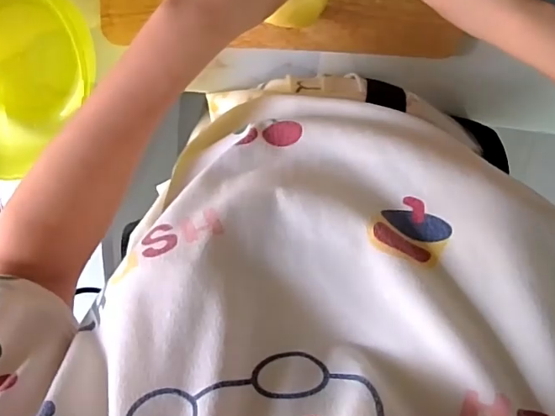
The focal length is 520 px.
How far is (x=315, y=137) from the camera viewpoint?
325mm

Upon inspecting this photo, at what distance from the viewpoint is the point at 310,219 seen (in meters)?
0.271

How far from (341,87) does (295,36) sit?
8.9 cm

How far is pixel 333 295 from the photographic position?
24.7 cm

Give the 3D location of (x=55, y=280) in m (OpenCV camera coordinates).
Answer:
(-0.157, 0.055, 0.344)

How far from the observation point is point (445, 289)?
9.01 inches

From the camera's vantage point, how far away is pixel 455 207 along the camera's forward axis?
0.832 feet

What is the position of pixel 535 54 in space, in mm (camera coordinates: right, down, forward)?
(176, -100, 309)

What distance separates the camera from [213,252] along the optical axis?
0.258 m

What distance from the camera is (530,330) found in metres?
0.199

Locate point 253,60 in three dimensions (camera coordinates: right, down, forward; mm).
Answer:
(-24, -143, 490)

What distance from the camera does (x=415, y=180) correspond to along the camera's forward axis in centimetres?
27.7

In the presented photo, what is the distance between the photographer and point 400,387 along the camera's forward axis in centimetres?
20.8
